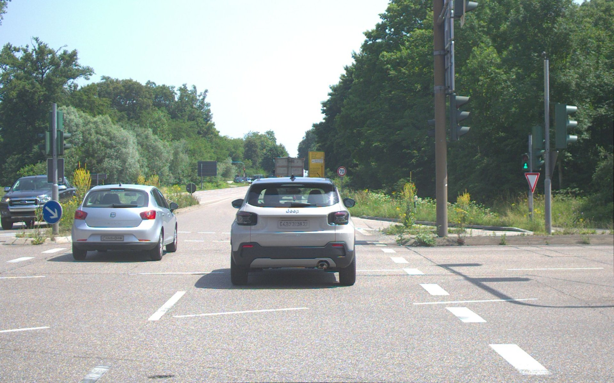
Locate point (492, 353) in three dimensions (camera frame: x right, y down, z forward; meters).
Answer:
(1.61, 1.42, 9.40)

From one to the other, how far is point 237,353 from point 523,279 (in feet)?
26.7

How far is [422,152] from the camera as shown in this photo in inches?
2517

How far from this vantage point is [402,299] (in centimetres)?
1387

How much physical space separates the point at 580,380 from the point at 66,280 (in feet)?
32.5

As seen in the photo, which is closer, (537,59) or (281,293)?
(281,293)

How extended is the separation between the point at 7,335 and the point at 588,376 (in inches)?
217

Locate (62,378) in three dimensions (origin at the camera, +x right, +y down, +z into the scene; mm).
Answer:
(-1839, 1435, 8299)

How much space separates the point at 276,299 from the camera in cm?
1389

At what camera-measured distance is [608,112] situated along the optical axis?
50.4 meters

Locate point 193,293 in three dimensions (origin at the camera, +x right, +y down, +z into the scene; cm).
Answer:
(-148, 139, 1449)

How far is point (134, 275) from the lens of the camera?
1728 cm

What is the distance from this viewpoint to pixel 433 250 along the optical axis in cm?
2448

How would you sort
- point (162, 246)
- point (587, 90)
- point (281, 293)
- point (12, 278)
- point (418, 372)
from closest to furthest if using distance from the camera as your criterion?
1. point (418, 372)
2. point (281, 293)
3. point (12, 278)
4. point (162, 246)
5. point (587, 90)

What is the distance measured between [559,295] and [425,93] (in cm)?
5071

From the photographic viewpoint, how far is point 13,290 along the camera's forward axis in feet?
48.6

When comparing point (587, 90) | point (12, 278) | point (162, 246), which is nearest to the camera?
point (12, 278)

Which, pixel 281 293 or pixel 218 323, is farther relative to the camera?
pixel 281 293

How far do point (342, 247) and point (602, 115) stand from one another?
3912cm

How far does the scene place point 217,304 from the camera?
1334 centimetres

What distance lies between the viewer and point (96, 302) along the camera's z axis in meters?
13.4

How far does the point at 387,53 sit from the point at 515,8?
16256 millimetres
